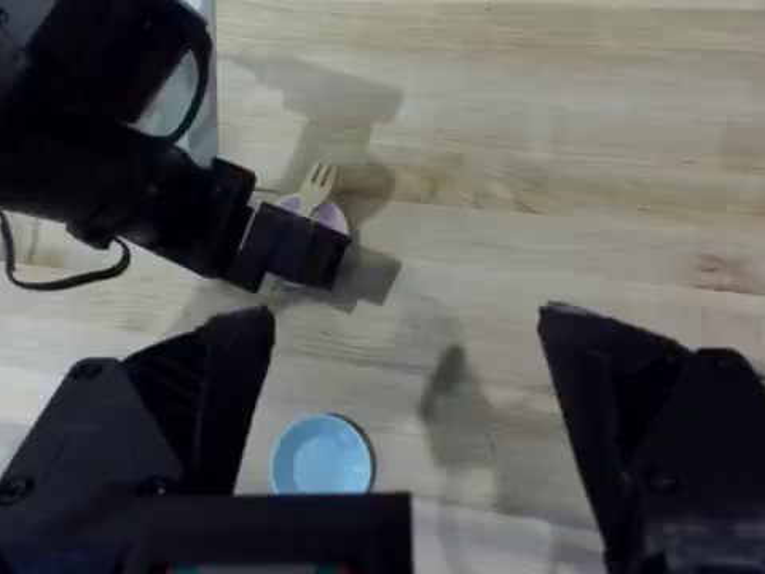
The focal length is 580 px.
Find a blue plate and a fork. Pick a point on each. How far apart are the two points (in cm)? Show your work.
Blue plate: pixel (322, 456), depth ≈ 44.4 cm
Fork: pixel (311, 182), depth ≈ 48.7 cm
Gap across the image ≈ 21.7 cm
Depth gap = 48.7 − 44.4 = 4.3 cm
Total distance = √(gap across the image² + depth gap²) = √(21.7² + 4.3²) = 22.1 cm
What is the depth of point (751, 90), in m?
0.45
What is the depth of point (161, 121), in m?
0.32
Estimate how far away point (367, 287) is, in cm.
46.9
